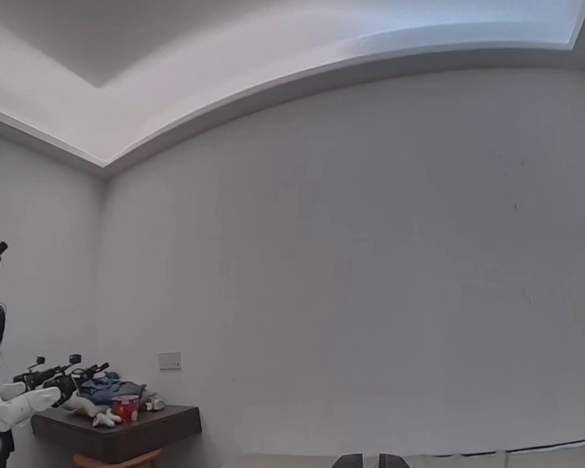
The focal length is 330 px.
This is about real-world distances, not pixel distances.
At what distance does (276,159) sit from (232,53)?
88.1 centimetres

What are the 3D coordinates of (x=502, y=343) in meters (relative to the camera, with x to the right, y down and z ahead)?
(0.815, 0.404, 1.035)

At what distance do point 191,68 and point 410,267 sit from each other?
191.1 centimetres

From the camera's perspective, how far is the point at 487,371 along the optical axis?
3.369 feet

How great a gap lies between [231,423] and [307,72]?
1.824 metres

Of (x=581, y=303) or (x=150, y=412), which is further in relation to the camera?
(x=150, y=412)

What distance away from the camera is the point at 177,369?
1.639m

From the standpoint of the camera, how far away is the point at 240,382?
1.457m

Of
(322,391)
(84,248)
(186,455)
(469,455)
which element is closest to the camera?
(469,455)

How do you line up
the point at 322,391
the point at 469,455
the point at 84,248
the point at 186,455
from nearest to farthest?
the point at 469,455, the point at 322,391, the point at 186,455, the point at 84,248

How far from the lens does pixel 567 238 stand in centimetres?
104.0

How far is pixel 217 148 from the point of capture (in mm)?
1926

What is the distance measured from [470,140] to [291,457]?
167.8 cm

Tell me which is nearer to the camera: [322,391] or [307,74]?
[322,391]

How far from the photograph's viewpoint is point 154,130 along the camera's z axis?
2.078 m

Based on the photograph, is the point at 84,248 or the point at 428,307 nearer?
the point at 428,307

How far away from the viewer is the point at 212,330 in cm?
159.7

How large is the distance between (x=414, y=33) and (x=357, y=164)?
858 mm

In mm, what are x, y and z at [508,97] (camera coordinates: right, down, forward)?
(1005, -761, 1341)

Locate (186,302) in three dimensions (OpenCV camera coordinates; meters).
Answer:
(-0.583, 0.341, 1.714)

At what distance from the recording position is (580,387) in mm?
832

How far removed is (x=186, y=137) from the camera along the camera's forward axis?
2.083 metres

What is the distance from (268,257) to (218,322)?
410 mm
